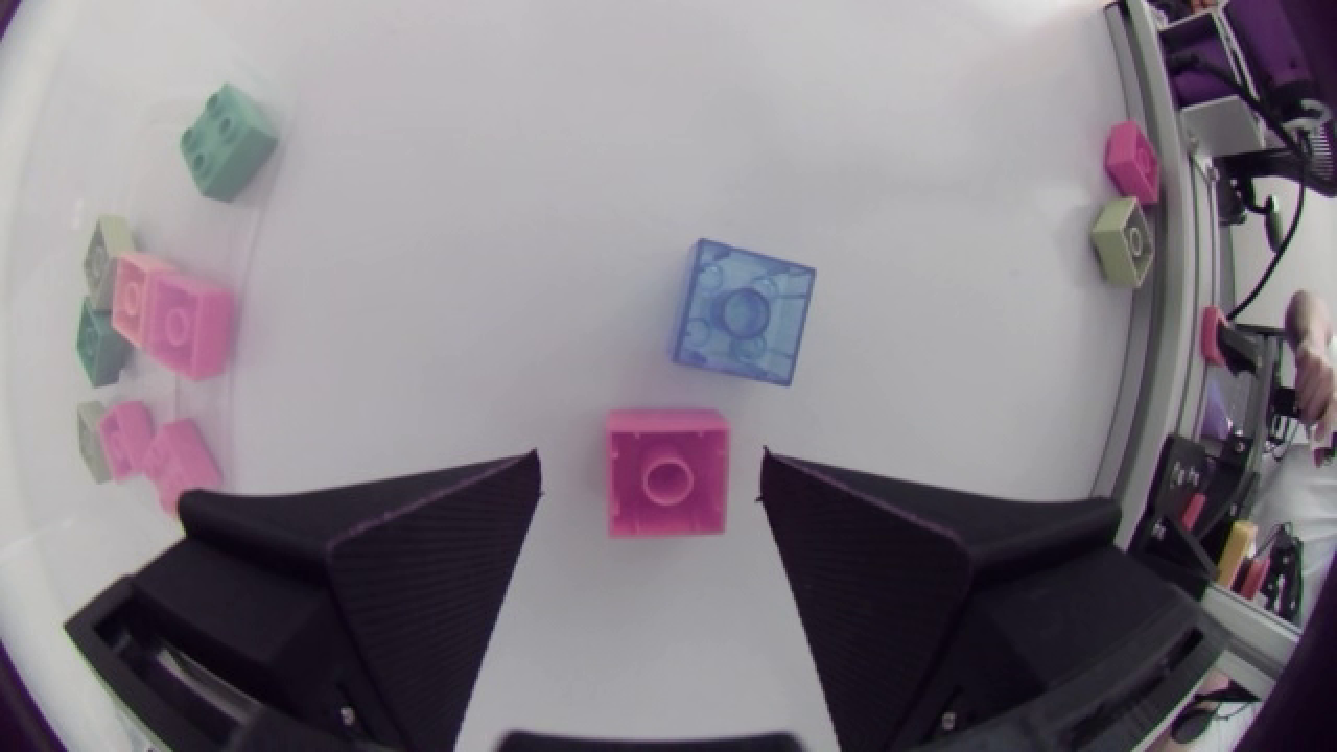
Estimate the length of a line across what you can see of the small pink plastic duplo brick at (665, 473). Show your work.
Actual size ≈ 2.9 cm
Edges: (606, 473), (725, 473)
Size in the image = 725 - 606 = 119 px
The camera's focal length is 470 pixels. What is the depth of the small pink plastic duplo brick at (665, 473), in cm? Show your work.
Depth = focal length · actual size / size in the image = 470 · 2.9 / 119 = 11.5 cm
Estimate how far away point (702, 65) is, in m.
0.130
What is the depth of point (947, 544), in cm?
4.4
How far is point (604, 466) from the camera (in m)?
0.139
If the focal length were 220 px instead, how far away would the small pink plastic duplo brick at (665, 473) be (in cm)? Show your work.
Depth = focal length · actual size / size in the image = 220 · 2.9 / 119 = 5.4 cm
